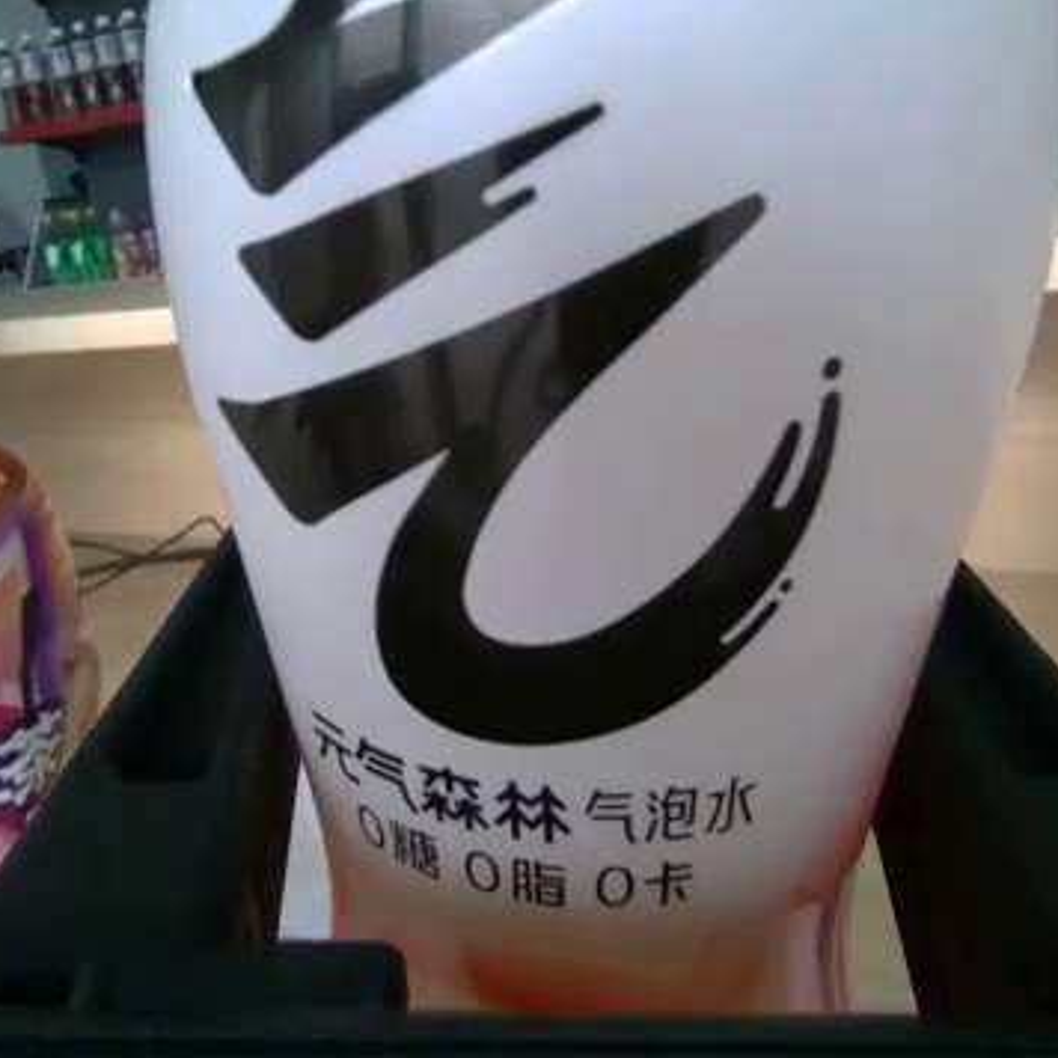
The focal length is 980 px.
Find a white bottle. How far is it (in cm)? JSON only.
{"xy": [604, 310], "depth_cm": 5.6}
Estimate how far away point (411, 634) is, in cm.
7.0
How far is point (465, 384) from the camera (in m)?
0.059
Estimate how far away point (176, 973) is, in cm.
6.1
